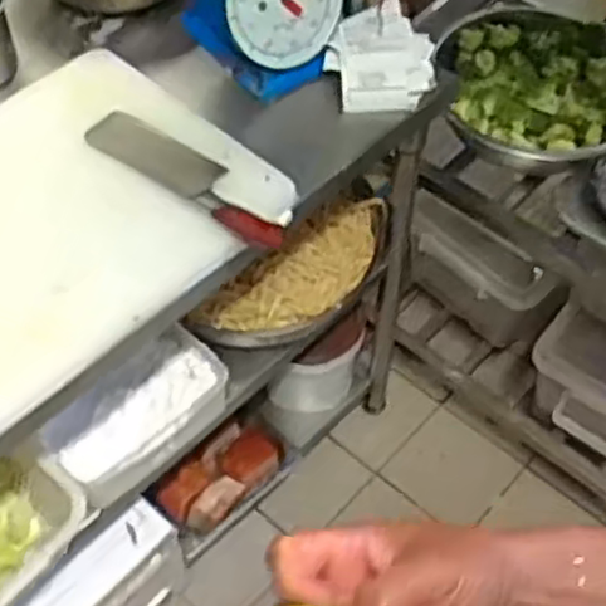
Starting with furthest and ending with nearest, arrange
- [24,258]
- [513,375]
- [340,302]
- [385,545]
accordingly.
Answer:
[513,375]
[340,302]
[24,258]
[385,545]

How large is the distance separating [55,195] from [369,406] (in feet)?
2.94

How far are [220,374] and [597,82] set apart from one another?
670mm

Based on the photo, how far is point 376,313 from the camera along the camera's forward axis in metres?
1.70

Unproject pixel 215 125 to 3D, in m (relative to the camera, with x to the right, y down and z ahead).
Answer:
(-0.098, -0.200, 1.031)

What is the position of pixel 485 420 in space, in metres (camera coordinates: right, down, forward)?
(0.349, 0.225, 1.741)

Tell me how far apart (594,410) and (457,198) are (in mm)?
435

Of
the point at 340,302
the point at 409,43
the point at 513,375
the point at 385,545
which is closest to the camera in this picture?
the point at 385,545

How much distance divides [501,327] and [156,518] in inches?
31.45

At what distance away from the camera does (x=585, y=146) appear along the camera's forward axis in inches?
50.08

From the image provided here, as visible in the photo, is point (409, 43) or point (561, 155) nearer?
point (409, 43)

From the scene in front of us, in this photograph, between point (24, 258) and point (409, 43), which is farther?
point (409, 43)

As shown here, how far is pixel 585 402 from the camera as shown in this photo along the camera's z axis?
1478mm

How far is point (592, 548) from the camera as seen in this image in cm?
49.9

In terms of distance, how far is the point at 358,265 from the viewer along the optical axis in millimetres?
1254

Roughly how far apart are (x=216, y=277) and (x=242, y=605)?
29.75 inches

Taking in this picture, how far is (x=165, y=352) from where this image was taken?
1224 millimetres

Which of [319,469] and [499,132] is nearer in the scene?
[499,132]

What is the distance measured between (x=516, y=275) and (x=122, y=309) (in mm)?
804

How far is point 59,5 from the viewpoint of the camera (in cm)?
116.3

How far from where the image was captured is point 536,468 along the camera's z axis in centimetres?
169.4

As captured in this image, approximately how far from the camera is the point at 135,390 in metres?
1.23

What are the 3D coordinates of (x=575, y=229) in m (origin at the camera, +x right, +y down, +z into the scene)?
(0.390, -0.105, 1.303)
